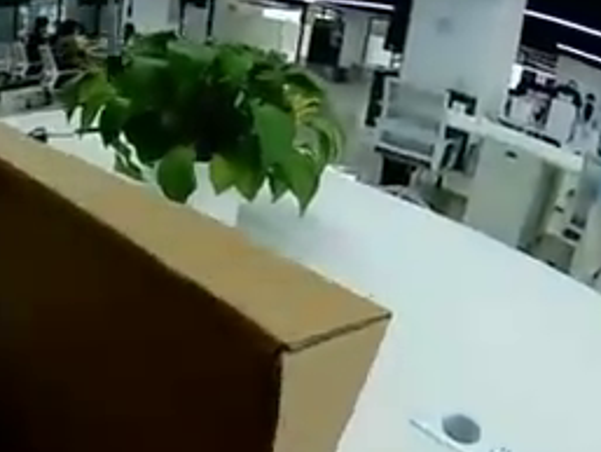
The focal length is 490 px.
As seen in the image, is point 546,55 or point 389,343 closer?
point 389,343

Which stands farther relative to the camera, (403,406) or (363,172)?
(363,172)

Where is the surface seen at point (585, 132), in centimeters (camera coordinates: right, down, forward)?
(300.8, -112.9, 457.1)

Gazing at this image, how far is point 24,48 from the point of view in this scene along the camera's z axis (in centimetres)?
560.6

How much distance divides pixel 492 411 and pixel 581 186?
100.88 inches

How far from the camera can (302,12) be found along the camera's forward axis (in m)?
6.121

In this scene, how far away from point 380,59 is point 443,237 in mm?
5526

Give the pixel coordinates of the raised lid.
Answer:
(141, 382)

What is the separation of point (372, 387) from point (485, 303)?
0.297 meters

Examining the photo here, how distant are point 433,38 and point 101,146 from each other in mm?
4921

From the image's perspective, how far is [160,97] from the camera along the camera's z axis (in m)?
0.546

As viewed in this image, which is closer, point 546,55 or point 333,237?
point 333,237

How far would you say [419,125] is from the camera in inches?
124.50

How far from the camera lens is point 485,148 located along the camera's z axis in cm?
295.6

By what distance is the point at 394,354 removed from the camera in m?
0.514

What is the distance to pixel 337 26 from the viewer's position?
6033 millimetres

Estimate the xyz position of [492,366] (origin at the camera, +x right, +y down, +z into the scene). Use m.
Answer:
(0.225, 0.153, 0.523)

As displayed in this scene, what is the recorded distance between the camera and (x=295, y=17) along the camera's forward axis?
618.8 cm
